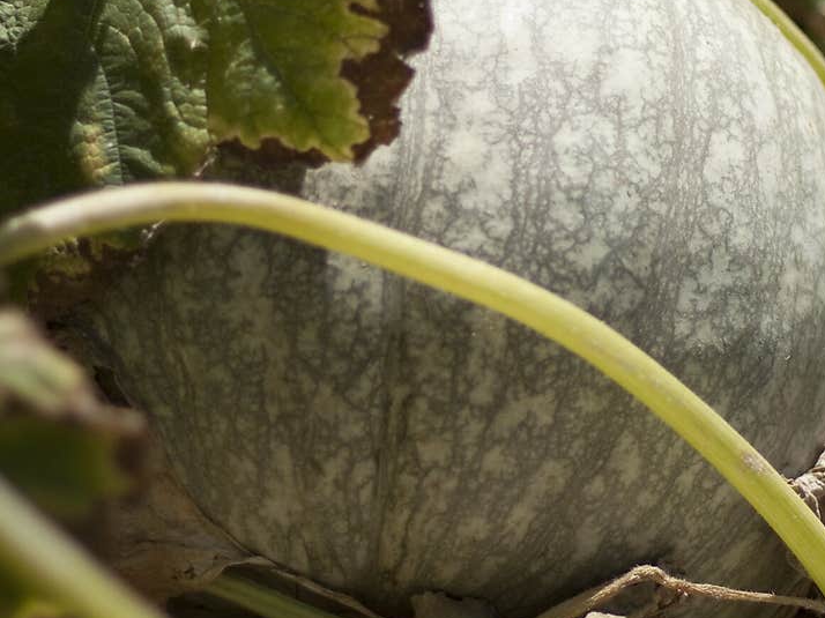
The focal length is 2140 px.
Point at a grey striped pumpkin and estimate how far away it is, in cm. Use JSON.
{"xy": [582, 205], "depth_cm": 64.8}
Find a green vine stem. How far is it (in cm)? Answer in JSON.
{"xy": [770, 8], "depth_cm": 74.6}
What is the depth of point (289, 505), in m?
0.652
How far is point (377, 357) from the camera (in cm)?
64.0
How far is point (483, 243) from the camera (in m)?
0.641
